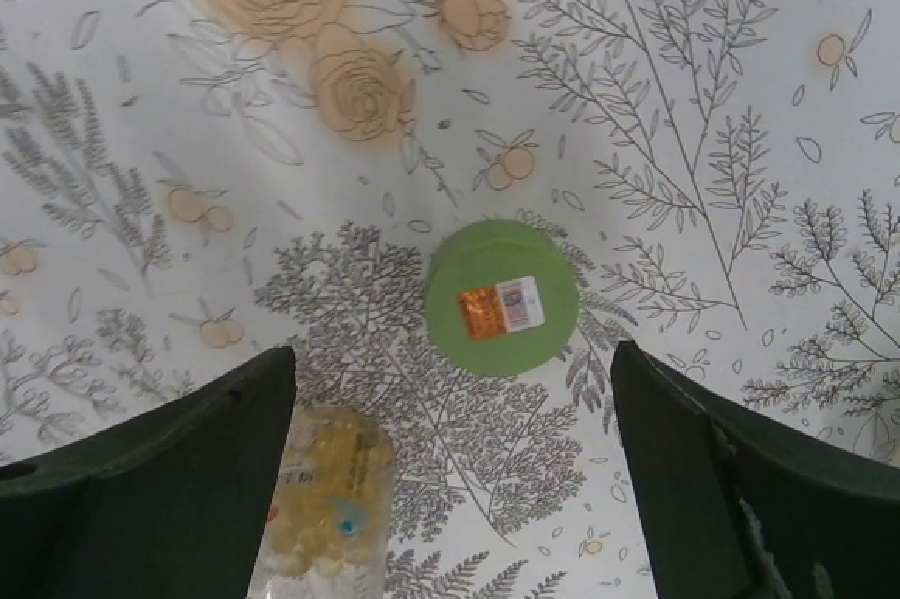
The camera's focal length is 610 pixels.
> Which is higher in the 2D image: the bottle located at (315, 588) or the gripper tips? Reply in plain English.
The gripper tips are higher in the 2D image.
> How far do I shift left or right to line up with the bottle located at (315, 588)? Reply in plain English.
The sideways correction needed to align the end effector with the bottle located at (315, 588) is 4.0 cm to the left.
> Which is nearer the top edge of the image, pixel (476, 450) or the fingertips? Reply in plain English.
The fingertips are closer to the top edge than pixel (476, 450).
